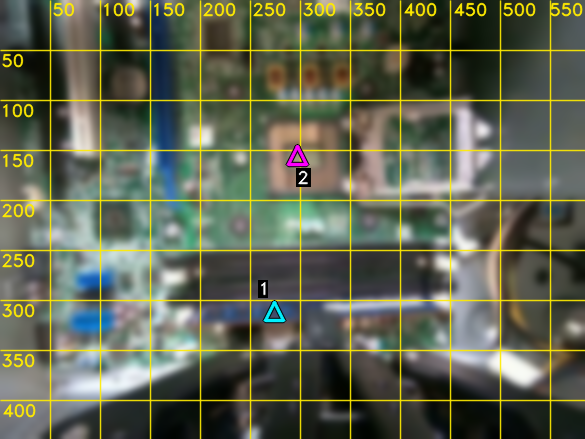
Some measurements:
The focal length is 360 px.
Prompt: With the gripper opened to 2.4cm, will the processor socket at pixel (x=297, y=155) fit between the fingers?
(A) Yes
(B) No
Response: B

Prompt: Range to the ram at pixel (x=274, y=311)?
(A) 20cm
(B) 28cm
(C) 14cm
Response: A

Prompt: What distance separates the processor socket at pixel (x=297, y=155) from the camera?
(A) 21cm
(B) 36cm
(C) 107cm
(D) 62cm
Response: A

